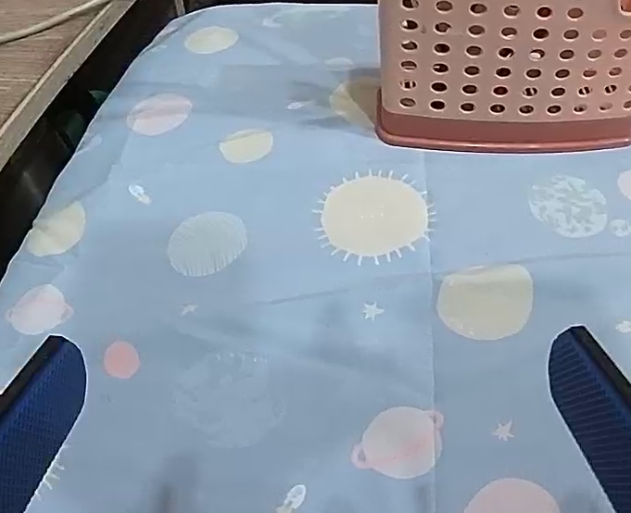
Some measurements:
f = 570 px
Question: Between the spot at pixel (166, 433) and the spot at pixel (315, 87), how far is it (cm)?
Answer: Going straight from the spot at pixel (315, 87) to the spot at pixel (166, 433) covers 26.9 centimeters.

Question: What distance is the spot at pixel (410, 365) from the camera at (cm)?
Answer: In camera coordinates, the spot at pixel (410, 365) has a depth of 27.2 centimeters.

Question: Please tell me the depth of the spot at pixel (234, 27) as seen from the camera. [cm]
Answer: The distance between the lens and the spot at pixel (234, 27) is 47.4 centimeters.

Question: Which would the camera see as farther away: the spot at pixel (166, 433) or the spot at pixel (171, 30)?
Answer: Depth comparison of the spot at pixel (166, 433) and the spot at pixel (171, 30): the farther is the spot at pixel (171, 30).

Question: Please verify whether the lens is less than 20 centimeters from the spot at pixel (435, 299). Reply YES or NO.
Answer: NO

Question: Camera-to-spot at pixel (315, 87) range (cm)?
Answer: Looking through the camera, the spot at pixel (315, 87) is about 40.9 centimeters away.

